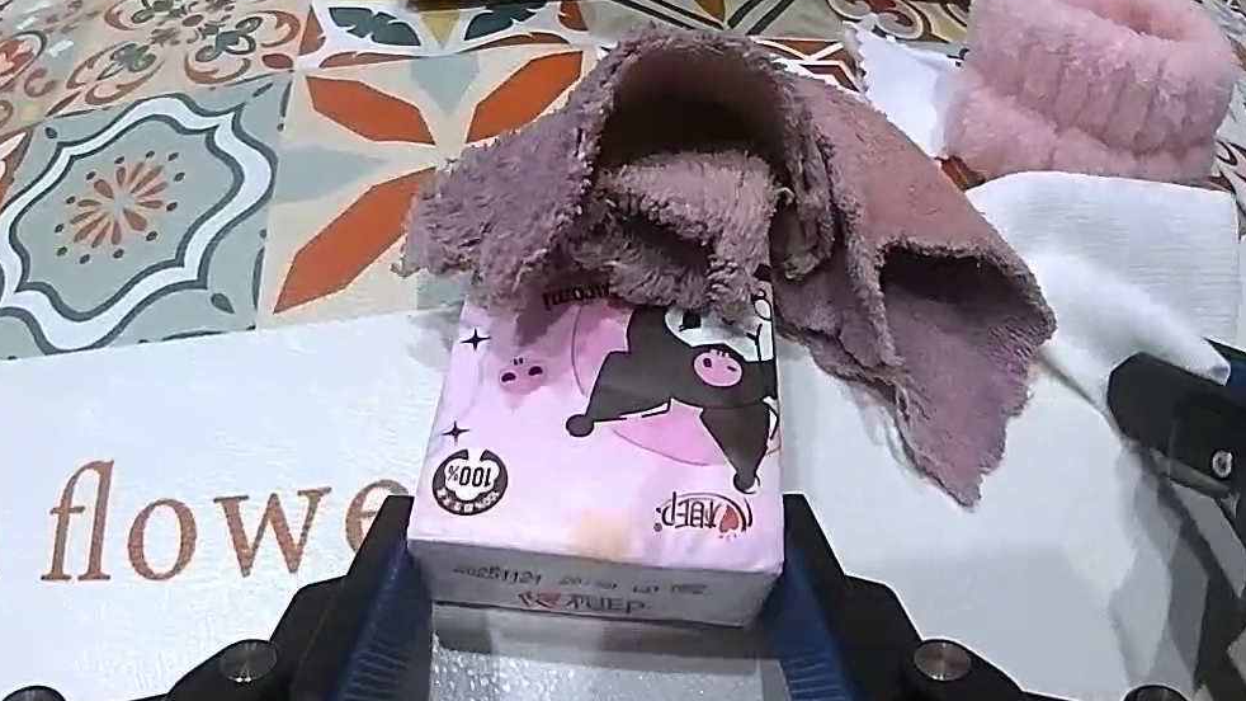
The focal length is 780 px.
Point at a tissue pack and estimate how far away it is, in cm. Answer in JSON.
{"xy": [603, 456], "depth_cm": 10.4}
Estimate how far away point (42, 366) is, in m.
0.145
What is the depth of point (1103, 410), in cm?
14.7
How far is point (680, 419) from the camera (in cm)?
10.8
